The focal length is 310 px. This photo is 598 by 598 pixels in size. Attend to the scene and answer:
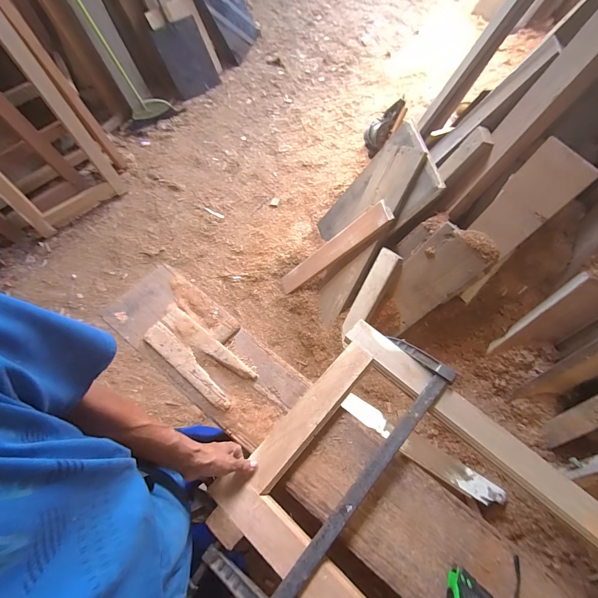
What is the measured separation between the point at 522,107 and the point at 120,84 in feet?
6.336

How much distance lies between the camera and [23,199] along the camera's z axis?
1.503 metres

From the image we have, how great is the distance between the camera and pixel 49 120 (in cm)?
153.6

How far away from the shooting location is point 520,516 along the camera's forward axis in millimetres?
929

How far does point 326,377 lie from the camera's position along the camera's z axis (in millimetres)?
669

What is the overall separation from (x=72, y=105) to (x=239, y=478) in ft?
6.145

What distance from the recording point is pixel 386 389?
1.186 m

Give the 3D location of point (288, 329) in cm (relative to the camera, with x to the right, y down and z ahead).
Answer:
(-4.5, 14.9, 142.2)

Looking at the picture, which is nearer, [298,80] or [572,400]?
[572,400]

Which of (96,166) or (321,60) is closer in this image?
(96,166)

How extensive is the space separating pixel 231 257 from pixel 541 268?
1.290 m

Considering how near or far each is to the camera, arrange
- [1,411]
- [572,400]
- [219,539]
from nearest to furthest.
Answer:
[1,411], [219,539], [572,400]

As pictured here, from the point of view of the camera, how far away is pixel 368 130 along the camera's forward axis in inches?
75.65

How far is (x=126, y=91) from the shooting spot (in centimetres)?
182.4

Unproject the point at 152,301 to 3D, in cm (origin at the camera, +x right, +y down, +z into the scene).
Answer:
(-36.1, 1.1, 79.0)

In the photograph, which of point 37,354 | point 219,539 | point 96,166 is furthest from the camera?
point 96,166

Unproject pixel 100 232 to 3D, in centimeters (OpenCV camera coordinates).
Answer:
(-102.3, -33.4, 168.4)

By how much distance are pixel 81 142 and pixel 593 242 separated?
2158 mm

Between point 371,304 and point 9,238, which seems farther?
point 9,238

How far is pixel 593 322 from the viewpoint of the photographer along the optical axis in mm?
883

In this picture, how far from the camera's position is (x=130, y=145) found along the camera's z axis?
1885 mm

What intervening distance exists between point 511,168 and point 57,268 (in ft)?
6.335

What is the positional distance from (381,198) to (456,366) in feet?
2.316
